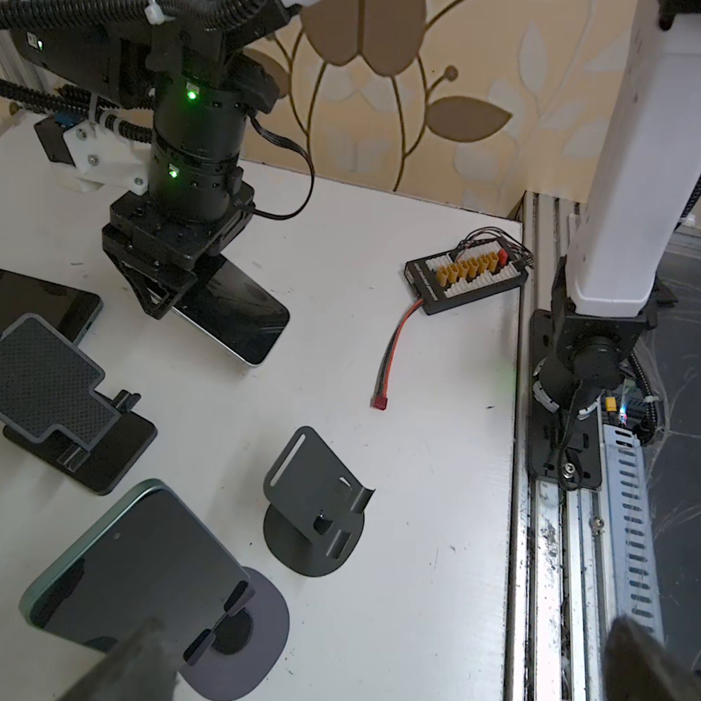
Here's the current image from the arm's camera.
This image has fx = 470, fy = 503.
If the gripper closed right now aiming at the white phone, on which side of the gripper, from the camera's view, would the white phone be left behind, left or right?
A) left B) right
A)

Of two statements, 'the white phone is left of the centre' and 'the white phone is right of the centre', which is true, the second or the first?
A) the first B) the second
A)

